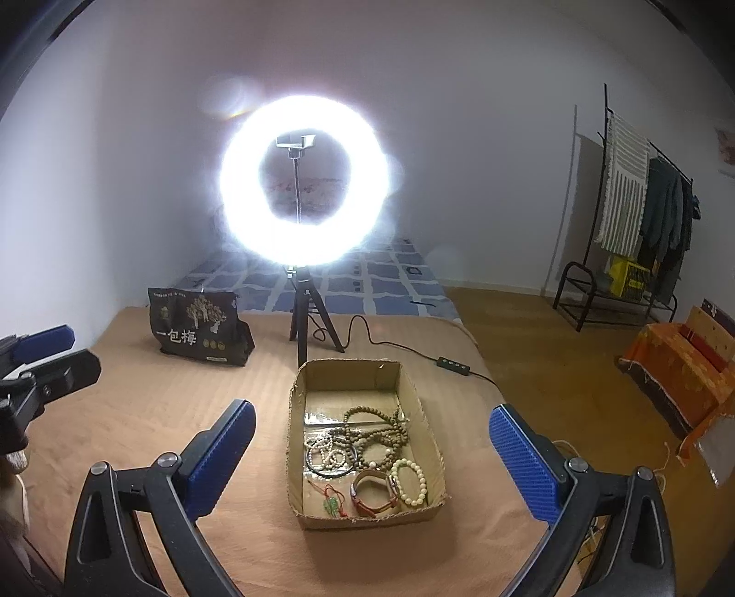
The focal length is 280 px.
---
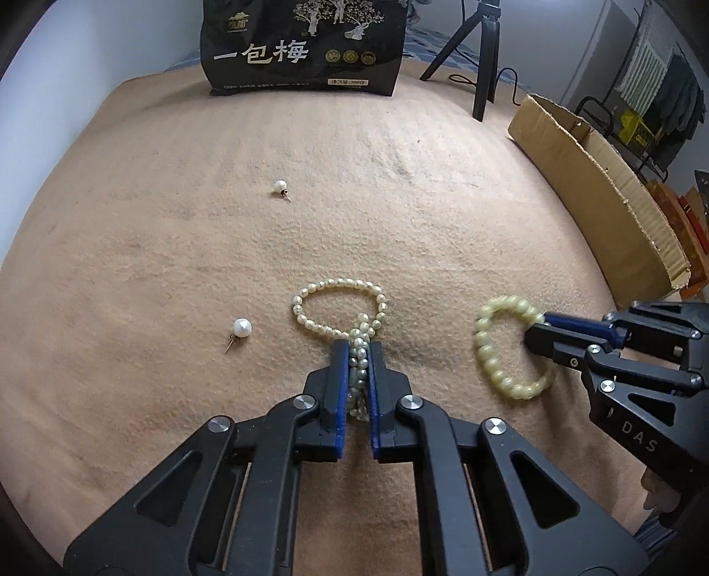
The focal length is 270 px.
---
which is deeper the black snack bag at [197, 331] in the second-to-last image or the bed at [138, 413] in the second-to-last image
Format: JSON {"answer": "black snack bag"}
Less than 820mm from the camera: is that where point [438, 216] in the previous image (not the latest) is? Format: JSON {"answer": false}
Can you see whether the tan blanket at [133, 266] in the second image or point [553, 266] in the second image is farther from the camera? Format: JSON {"answer": "point [553, 266] in the second image"}
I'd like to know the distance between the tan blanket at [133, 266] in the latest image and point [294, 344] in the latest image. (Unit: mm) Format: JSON {"answer_mm": 115}
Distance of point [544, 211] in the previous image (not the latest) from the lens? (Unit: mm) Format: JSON {"answer_mm": 1615}
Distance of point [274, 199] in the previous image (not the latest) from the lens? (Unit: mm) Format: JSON {"answer_mm": 1101}
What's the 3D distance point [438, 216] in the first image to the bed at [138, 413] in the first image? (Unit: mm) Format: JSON {"answer_mm": 1731}
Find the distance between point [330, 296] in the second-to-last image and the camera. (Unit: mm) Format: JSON {"answer_mm": 843}
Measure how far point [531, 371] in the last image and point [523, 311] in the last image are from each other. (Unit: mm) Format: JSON {"answer_mm": 37}
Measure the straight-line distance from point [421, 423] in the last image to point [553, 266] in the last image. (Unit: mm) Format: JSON {"answer_mm": 168}
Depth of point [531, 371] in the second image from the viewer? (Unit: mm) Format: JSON {"answer_mm": 123}
